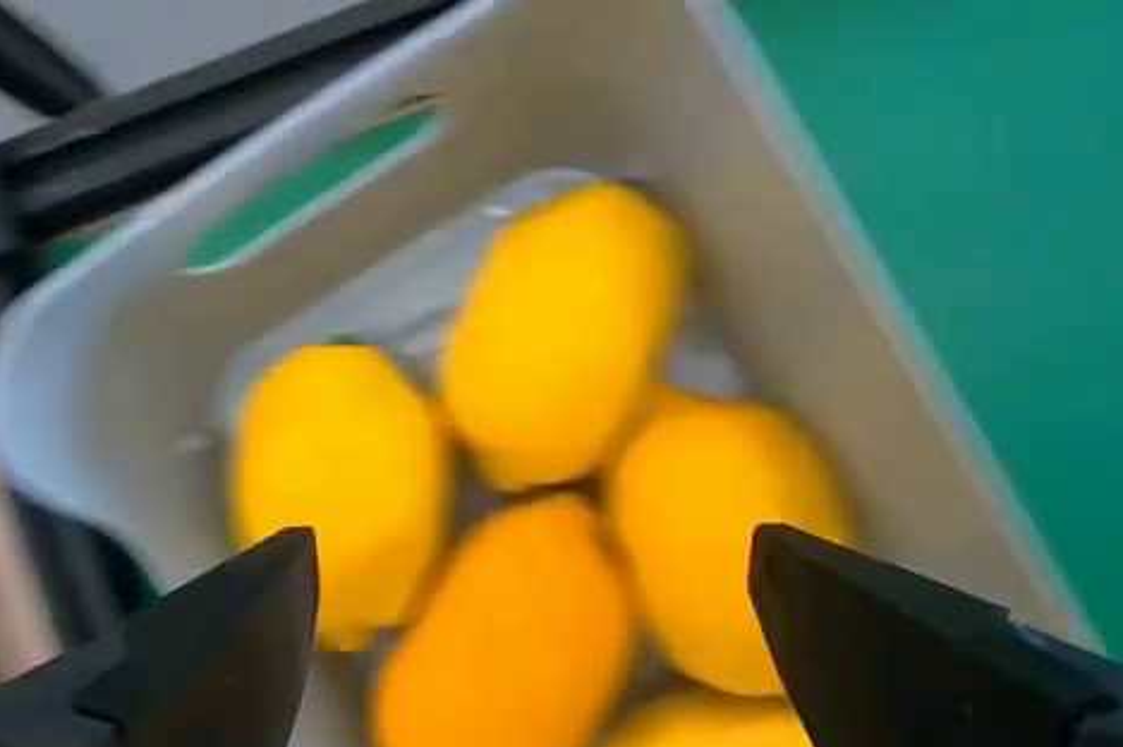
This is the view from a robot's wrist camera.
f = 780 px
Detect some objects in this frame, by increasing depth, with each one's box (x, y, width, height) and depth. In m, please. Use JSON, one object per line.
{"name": "yellow mango", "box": [606, 393, 246, 301], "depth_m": 0.159}
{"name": "yellow mango", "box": [438, 182, 252, 309], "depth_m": 0.164}
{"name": "yellow mango", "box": [230, 345, 223, 306], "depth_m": 0.172}

